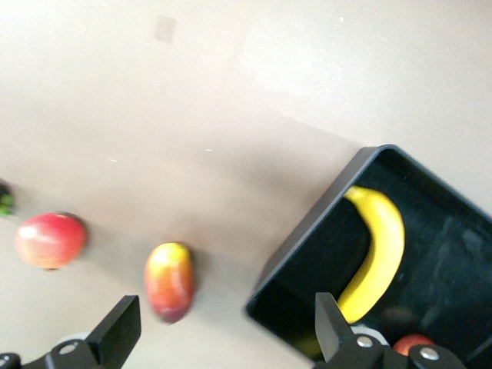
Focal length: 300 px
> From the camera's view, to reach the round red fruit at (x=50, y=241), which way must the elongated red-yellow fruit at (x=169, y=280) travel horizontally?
left
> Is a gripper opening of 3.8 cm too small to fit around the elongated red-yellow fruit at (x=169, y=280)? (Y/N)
Y
